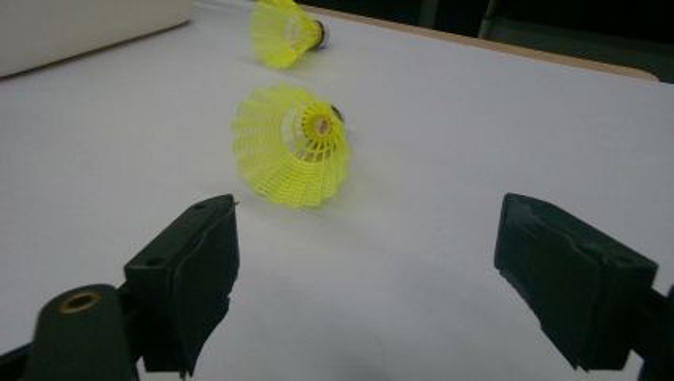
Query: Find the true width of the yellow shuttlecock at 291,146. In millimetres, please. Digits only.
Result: 63
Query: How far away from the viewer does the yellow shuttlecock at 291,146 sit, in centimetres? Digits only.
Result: 21.7
